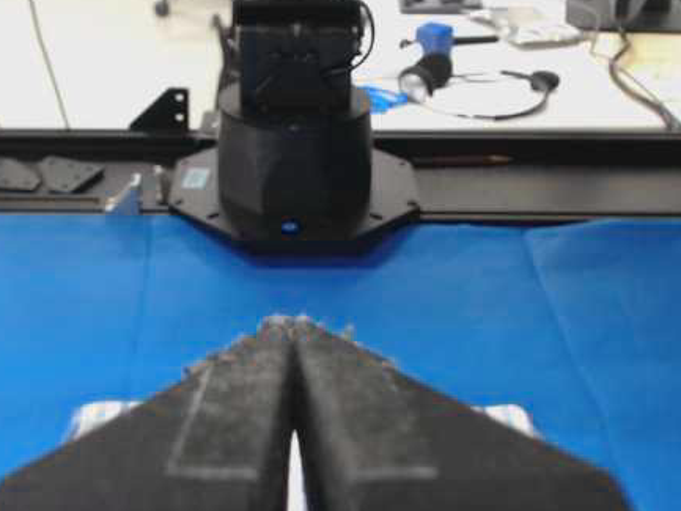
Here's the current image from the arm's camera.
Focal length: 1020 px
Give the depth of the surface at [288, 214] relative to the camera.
Its depth is about 76.8 centimetres.
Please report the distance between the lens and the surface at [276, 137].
It's 73.6 centimetres away.
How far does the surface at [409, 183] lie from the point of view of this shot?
Looks like 83.9 centimetres.
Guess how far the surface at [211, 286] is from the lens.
The depth is 71.6 centimetres.
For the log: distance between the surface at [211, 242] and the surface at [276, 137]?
Straight line: 9.8 centimetres.
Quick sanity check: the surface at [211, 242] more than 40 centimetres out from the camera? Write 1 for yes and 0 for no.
1
